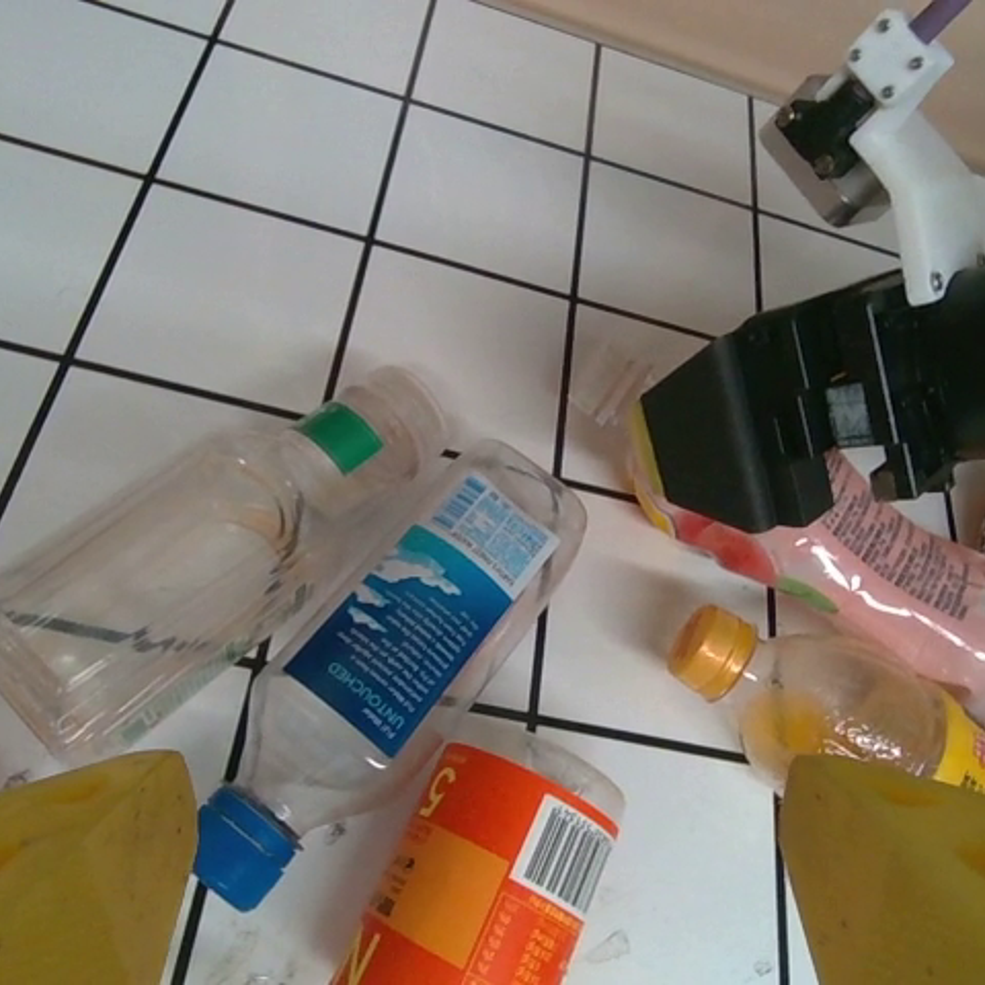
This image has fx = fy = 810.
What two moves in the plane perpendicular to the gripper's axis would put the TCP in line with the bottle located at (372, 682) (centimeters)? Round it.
left 3 cm, down 8 cm
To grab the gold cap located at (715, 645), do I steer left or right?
right
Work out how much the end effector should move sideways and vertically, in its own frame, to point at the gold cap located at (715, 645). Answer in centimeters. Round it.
right 8 cm, down 10 cm
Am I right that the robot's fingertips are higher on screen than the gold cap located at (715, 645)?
no
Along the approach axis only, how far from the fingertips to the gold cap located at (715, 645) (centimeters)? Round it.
approximately 16 cm
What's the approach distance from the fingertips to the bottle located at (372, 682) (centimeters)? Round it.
approximately 11 cm
